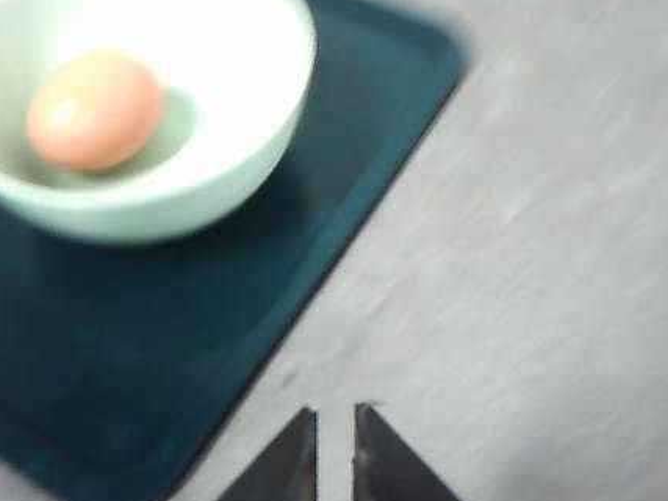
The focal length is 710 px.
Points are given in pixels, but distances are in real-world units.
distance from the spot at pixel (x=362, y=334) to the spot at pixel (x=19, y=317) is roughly 126 mm
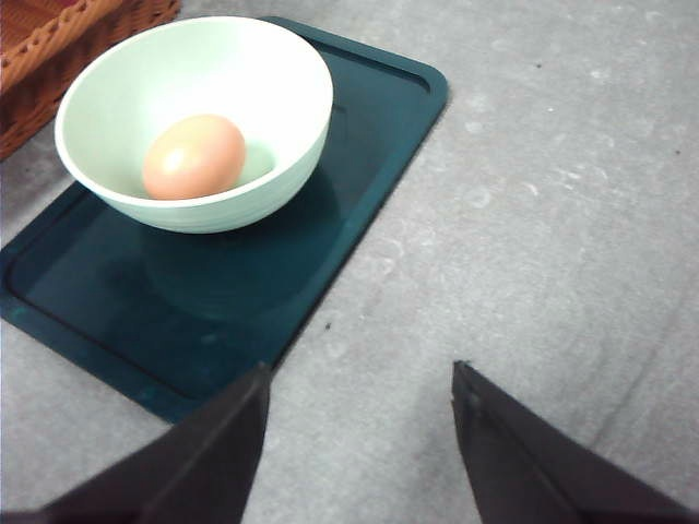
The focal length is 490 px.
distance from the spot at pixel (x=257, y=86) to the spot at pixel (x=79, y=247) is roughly 132 mm
